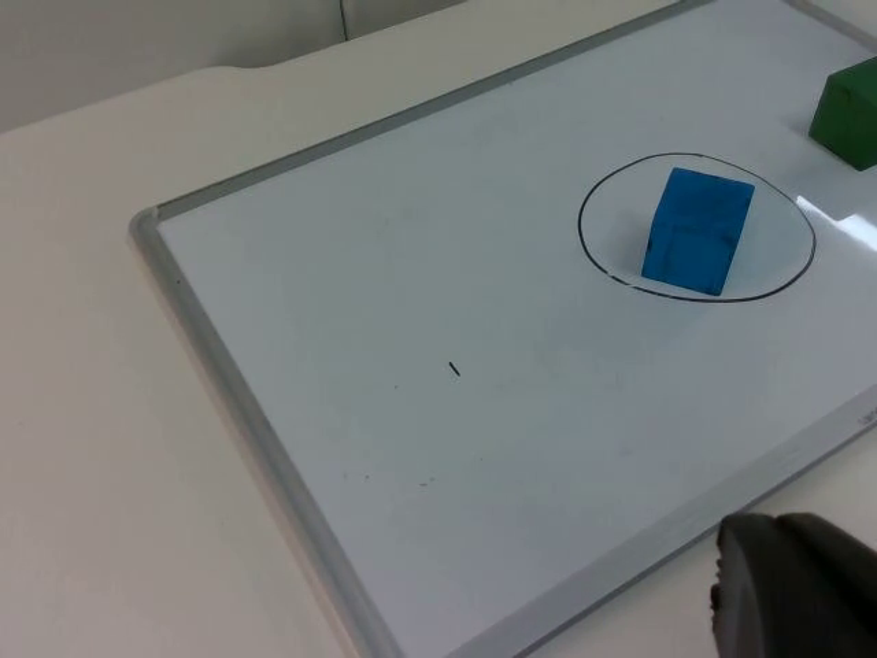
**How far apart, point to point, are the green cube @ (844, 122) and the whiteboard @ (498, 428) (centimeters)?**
33.3 centimeters

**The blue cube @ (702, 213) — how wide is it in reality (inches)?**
1.9 inches

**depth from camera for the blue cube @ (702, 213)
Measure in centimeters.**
48.4 centimeters

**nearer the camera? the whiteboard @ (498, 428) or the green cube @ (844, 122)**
the whiteboard

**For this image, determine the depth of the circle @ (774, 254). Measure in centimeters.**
53.3 centimeters

